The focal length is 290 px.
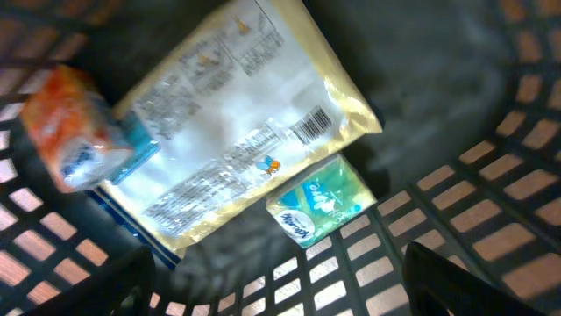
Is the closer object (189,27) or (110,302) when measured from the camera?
(110,302)

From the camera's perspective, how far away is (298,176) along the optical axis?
8.81 inches

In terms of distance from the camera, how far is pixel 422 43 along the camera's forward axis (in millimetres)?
209

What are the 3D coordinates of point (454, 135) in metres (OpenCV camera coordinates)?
(0.138, -0.018, 0.225)

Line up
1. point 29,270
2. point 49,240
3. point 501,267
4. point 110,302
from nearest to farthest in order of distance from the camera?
point 110,302 → point 501,267 → point 29,270 → point 49,240

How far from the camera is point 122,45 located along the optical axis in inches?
8.44

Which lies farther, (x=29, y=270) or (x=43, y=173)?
(x=43, y=173)

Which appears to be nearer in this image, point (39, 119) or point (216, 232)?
point (39, 119)

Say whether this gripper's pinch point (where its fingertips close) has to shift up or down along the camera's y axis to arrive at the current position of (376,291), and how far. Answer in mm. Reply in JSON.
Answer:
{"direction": "down", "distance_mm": 49}

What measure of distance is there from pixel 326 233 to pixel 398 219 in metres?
0.06

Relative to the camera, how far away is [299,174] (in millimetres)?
224

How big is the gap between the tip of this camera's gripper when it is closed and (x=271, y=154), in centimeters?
12.1

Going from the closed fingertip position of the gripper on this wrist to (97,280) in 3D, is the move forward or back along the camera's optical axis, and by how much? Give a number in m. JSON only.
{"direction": "back", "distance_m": 0.026}

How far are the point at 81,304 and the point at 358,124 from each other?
0.18 metres

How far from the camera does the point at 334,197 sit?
222 mm

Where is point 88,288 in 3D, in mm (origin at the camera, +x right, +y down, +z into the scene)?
(-45, 30, 66)

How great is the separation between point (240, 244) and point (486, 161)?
0.681 feet

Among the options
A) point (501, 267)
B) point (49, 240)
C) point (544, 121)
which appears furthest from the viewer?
point (49, 240)

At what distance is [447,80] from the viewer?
0.22 m

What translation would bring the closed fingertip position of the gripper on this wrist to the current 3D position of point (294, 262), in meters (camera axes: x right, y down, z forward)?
(0.012, 0.056, 0.149)

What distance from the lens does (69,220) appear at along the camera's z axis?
0.25 m

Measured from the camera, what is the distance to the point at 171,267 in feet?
0.89

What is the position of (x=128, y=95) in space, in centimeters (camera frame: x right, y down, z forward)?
(-11.0, -4.6, 20.4)

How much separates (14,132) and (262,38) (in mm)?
219

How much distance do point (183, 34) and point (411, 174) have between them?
211 millimetres

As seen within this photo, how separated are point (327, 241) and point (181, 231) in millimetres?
123

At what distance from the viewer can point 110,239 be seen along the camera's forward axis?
0.863 feet
